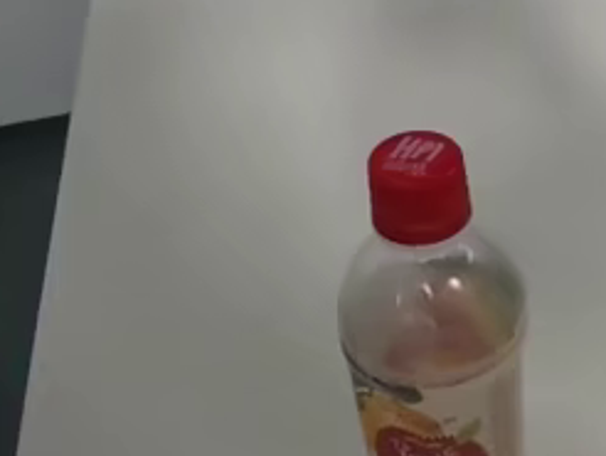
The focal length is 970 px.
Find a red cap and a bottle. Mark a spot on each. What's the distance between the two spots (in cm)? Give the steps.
Red cap: at (412, 188), depth ≈ 28.7 cm
Bottle: at (432, 336), depth ≈ 31.5 cm
Offset across the image ≈ 4.4 cm
Depth offset = 31.5 - 28.7 = 2.8 cm
Total distance = sqrt(offset across the image^2 + depth offset^2) = sqrt(4.4^2 + 2.8^2) = 5.2 cm
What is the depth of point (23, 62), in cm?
190.5
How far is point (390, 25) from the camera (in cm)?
76.6
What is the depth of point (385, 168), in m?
0.292
